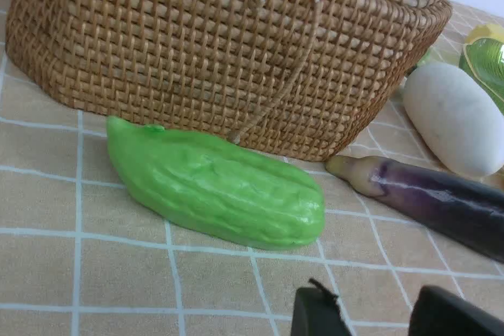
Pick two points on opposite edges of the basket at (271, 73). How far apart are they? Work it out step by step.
Actual size ~ 23.0 cm
Edge pixels: (32, 79), (400, 79)
Size in pixels = 400 - 32 = 368 px
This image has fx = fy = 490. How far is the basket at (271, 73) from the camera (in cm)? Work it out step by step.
Distance = focal length * actual size / size in pixels = 490 * 23.0 / 368 = 30.6 cm
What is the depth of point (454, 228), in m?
0.323
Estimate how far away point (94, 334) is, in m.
0.213
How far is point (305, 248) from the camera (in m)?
0.296
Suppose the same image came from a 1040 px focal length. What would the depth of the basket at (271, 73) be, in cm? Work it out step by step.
Distance = focal length * actual size / size in pixels = 1040 * 23.0 / 368 = 65.0 cm
